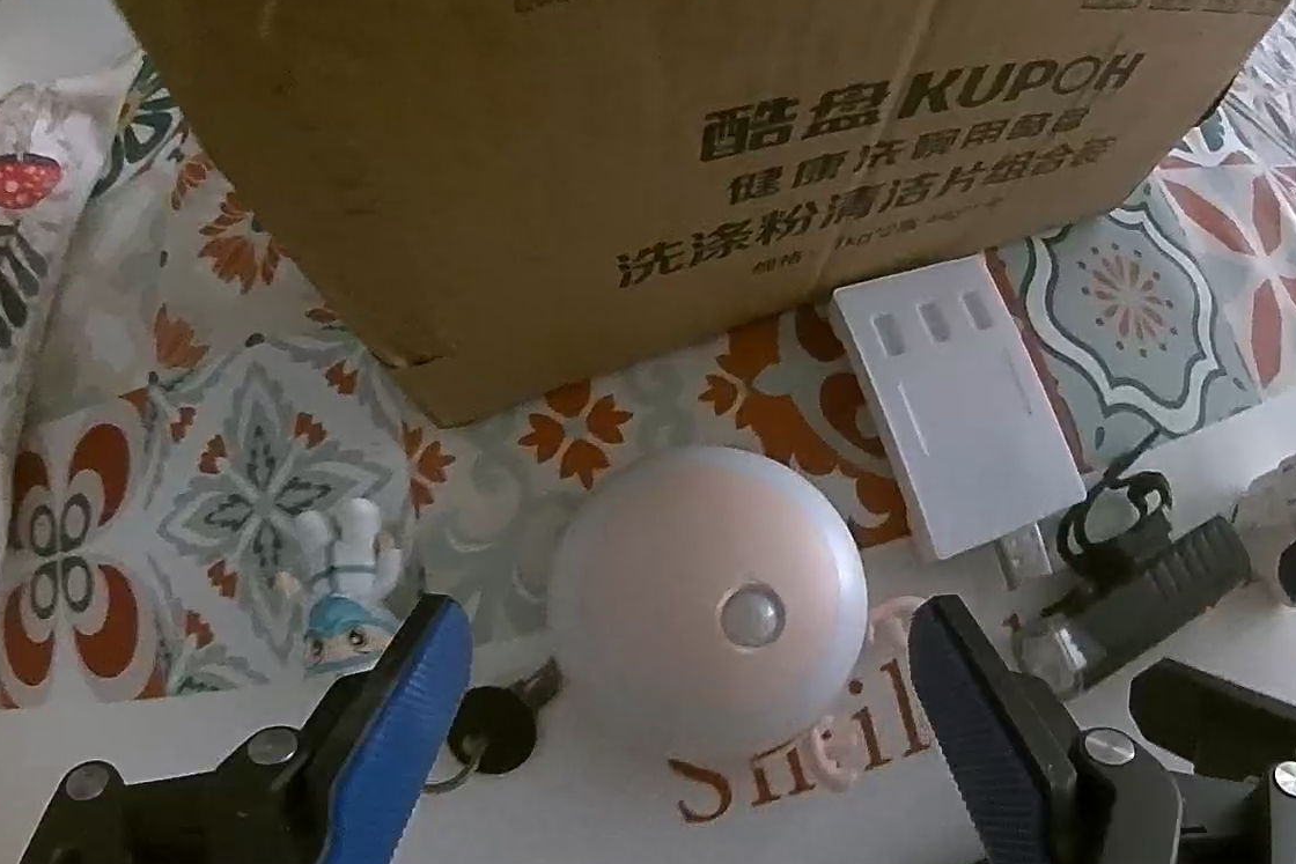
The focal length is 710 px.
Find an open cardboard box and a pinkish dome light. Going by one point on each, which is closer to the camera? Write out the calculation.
Open cardboard box: pixel (699, 17), depth: about 7.9 cm
Pinkish dome light: pixel (711, 602), depth: about 13.8 cm
Compare the depths: 7.9 < 13.8
Closer to the camera: open cardboard box
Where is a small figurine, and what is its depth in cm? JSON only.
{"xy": [346, 573], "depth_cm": 15.2}
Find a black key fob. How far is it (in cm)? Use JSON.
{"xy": [496, 729], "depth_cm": 15.6}
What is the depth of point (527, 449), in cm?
18.2
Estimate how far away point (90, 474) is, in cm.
17.2
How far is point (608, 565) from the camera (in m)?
0.144
